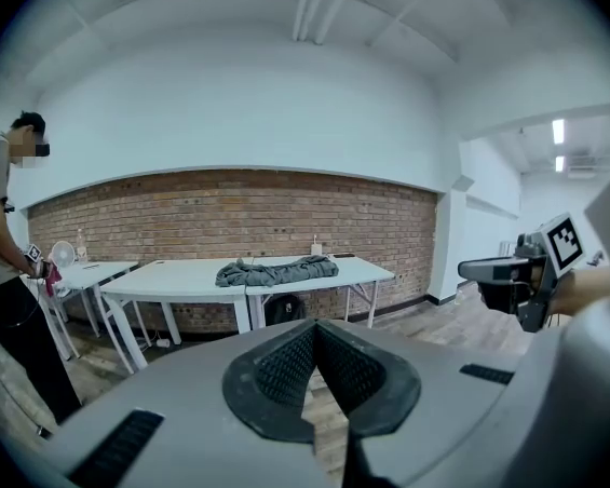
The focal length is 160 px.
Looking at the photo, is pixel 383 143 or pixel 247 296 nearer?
pixel 247 296

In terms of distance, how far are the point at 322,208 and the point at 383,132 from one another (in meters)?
0.92

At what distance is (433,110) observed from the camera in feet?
4.29

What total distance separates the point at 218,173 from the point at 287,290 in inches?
39.62

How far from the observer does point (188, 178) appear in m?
1.03

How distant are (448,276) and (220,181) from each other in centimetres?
263.6

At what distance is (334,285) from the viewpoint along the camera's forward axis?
76.2cm

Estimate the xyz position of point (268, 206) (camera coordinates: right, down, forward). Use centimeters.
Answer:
(-28.1, -28.5, 121.2)

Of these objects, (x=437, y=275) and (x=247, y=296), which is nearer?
(x=247, y=296)

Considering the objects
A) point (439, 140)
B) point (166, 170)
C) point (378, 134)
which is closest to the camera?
point (166, 170)

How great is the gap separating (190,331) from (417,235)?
2.48m

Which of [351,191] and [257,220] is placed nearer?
[257,220]

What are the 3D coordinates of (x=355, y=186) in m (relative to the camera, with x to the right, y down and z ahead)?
(0.449, -0.516, 1.357)

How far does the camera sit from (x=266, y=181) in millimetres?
1181

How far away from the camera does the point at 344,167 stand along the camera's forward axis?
3.822 ft

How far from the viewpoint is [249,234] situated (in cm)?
120.8

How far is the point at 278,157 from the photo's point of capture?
1042 millimetres

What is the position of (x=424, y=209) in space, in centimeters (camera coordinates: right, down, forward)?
(139.4, -39.8, 160.7)

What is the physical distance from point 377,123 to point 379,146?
0.23 metres

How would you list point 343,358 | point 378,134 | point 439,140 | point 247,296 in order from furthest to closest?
point 439,140 > point 378,134 > point 247,296 > point 343,358

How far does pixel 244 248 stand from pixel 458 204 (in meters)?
2.42

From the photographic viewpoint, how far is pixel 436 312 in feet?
5.03

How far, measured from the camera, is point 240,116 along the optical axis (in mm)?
930
